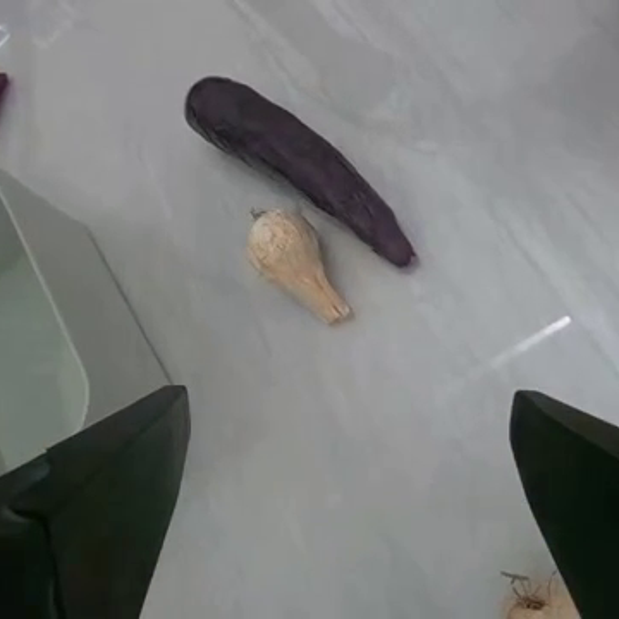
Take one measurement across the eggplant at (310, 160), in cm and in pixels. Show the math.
Physical span ≈ 2.8 cm
Edge pixels: (294, 186), (324, 140)
Span in pixels = √((324 - 294)² + (186 - 140)²) = 55 px
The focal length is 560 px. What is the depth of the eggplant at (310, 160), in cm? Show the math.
Depth = focal length × physical span / span in pixels = 560 × 2.8 / 55 = 28.5 cm
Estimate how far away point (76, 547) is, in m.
0.06
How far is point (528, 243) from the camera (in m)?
0.26
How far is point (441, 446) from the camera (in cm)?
25.7
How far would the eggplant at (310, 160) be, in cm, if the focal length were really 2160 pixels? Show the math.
Depth = focal length × physical span / span in pixels = 2160 × 2.8 / 55 = 110.0 cm
